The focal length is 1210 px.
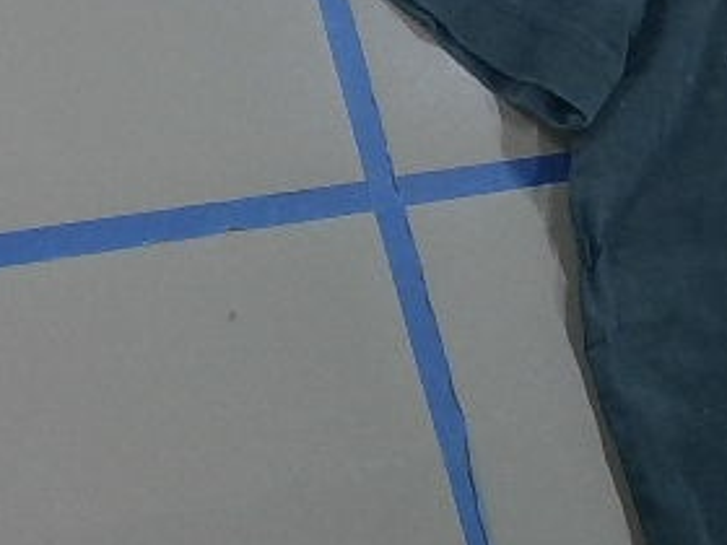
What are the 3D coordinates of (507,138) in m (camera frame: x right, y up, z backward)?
(0.046, 0.042, -0.385)

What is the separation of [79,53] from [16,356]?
3.64 inches

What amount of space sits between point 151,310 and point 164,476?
0.153 feet

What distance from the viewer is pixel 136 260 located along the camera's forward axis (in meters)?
0.34

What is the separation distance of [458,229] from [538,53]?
67 mm

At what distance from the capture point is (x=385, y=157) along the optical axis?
1.223ft

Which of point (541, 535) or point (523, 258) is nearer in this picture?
point (541, 535)

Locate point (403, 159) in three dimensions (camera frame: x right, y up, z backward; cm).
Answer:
(1.3, 3.5, -37.4)

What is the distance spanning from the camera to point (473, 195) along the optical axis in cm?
37.5

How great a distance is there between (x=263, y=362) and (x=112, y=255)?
0.166ft

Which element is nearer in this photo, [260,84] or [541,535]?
[541,535]

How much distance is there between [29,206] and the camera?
34.4cm

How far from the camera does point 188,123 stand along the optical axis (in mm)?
363

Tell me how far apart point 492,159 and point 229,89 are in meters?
0.08

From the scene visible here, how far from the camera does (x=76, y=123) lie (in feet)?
1.17

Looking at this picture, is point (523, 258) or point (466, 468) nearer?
point (466, 468)

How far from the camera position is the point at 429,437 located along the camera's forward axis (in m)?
0.34

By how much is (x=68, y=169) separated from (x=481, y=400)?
0.13m

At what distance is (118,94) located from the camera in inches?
14.20

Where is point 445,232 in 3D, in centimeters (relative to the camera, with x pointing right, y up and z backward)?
(2.5, 1.2, -36.9)

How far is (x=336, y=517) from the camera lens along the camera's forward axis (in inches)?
13.04
